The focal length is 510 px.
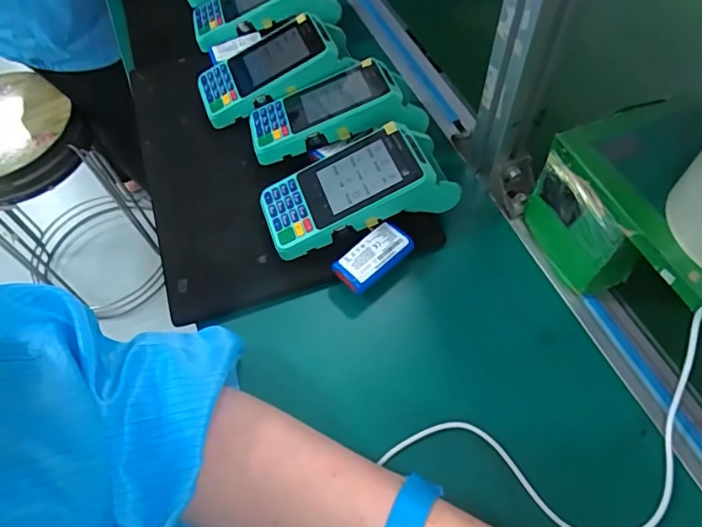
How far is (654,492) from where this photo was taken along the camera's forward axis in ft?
1.13

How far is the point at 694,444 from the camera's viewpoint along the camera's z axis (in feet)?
1.19

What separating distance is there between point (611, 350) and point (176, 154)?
0.43 metres

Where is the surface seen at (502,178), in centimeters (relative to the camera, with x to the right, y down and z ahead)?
(14.1, -7.9, 46.9)

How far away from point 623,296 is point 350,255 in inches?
9.19

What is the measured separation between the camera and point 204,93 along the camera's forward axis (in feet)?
1.73

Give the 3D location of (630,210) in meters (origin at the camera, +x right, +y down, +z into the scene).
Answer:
(0.190, -0.036, 0.343)

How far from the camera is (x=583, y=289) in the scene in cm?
41.4

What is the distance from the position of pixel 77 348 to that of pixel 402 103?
335 mm

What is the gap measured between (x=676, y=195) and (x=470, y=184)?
188 mm

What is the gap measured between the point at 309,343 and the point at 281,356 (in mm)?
25

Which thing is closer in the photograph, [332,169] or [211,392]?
[211,392]

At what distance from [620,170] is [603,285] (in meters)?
0.11

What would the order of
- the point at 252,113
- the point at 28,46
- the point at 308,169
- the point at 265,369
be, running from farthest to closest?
the point at 28,46, the point at 252,113, the point at 308,169, the point at 265,369

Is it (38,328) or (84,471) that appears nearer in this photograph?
(84,471)

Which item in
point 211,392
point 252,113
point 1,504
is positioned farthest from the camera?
point 252,113

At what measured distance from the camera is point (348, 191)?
0.43 m

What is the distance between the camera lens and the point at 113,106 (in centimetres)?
93.6

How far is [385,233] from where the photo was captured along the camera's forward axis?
435 mm

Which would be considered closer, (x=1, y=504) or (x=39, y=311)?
(x=1, y=504)

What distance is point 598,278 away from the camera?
0.41 meters

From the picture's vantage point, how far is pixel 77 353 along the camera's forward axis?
29.6cm

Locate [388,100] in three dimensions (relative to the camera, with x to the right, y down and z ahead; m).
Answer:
(0.034, -0.148, 0.460)
